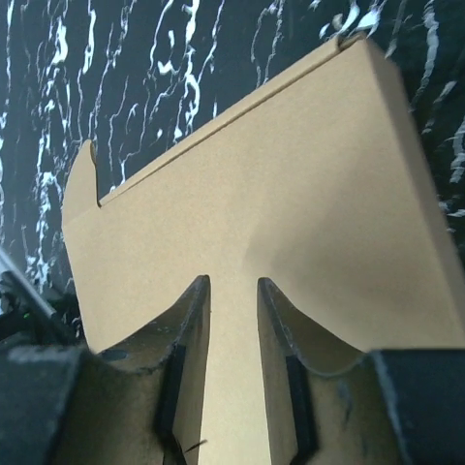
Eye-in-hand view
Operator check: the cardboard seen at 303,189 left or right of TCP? For the cardboard seen at 303,189, it's right.
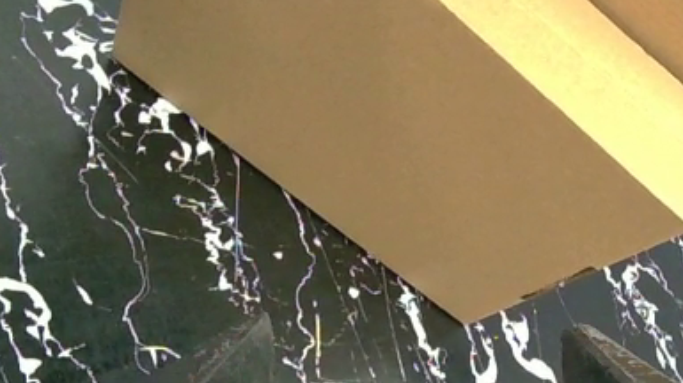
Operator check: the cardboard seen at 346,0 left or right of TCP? For the cardboard seen at 346,0, it's left.
